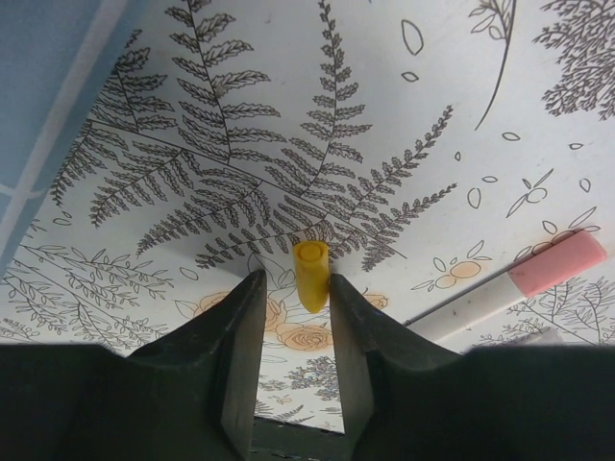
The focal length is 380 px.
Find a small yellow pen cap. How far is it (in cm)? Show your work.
Position in the image: (310, 254)
Edge pixels: (297, 277), (329, 276)
Size in the image = sqrt((329 - 297)^2 + (277 - 276)^2) = 32 px
Physical size ≈ 1.2 cm
Depth = focal length * physical size / size in the image = 380 * 1.2 / 32 = 14.2 cm
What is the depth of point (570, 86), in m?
0.10
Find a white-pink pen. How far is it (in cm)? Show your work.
Position in the image: (579, 252)
Edge pixels: (499, 275), (513, 303)
Size in the image = sqrt((513 - 499)^2 + (303 - 275)^2) = 31 px
Physical size ≈ 1.2 cm
Depth = focal length * physical size / size in the image = 380 * 1.2 / 31 = 14.7 cm
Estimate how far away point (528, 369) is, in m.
0.03
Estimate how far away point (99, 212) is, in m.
0.12
